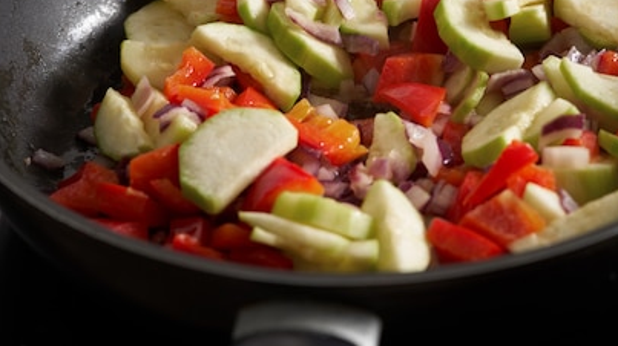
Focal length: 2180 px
the red bell pepper piece at x=503, y=218 depth (from camera)	0.671 meters
viewer distance to the surface at x=121, y=186	0.712 meters
dist the red bell pepper piece at x=503, y=218 to the surface at x=459, y=103	0.095 meters
distance from camera to the surface at x=459, y=103	0.760 meters
camera-to-surface at x=74, y=118 distance	0.774 meters
camera depth of the surface at x=578, y=19	0.769 meters
distance between the surface at x=578, y=19 and the surface at x=121, y=186	0.173 meters
